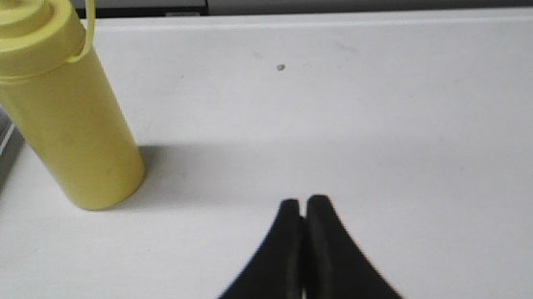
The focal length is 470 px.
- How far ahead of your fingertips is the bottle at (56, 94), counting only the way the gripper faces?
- 6.3 inches
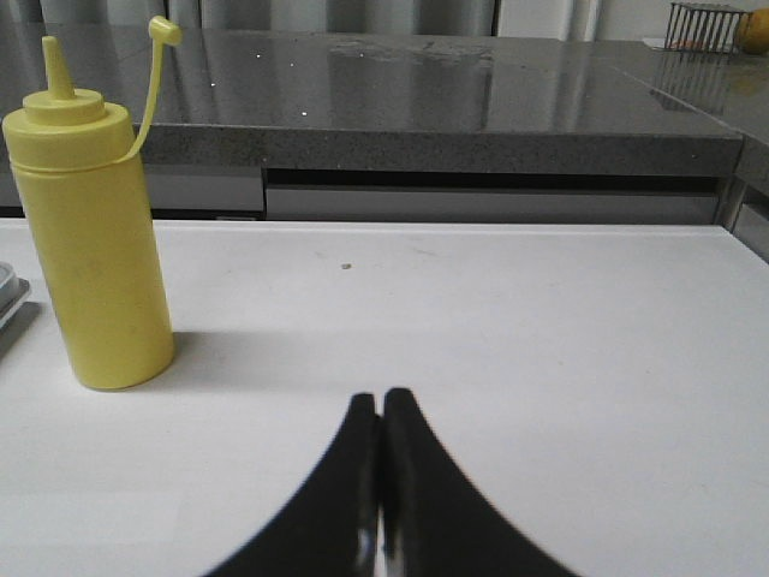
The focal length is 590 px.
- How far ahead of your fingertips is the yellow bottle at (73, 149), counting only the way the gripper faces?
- 7.8 inches
